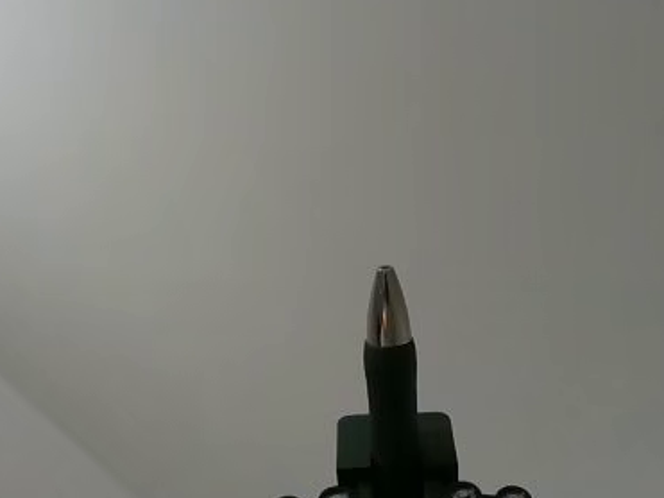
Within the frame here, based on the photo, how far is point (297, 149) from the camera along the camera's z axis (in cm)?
40.7

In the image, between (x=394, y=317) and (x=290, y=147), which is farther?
(x=290, y=147)

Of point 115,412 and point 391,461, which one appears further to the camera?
point 115,412

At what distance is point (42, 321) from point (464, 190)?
496 mm

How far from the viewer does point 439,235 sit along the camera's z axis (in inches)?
15.38

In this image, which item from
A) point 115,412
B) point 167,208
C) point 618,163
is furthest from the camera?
point 115,412

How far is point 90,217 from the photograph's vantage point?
21.93 inches

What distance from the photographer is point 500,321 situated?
0.405 metres

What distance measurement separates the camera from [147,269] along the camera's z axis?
0.560 m

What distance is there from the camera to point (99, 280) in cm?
60.5

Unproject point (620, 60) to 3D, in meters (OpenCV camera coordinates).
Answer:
(0.121, -0.080, 0.286)

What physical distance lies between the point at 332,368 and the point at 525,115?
10.13 inches

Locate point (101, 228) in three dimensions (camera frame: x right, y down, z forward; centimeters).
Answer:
(-17.8, -1.6, 55.8)

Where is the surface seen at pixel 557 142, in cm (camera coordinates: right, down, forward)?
(10.6, -5.0, 32.2)

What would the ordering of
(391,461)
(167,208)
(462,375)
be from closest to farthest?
(391,461) < (462,375) < (167,208)

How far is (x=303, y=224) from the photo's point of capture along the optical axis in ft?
1.446

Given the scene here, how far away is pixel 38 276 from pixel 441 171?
0.439 meters

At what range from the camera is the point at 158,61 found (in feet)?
1.391

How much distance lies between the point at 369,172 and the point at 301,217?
67 mm

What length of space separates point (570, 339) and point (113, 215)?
34.2cm

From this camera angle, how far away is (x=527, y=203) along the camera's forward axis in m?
0.350

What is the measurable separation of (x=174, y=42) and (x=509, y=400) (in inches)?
11.66

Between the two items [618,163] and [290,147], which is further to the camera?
[290,147]
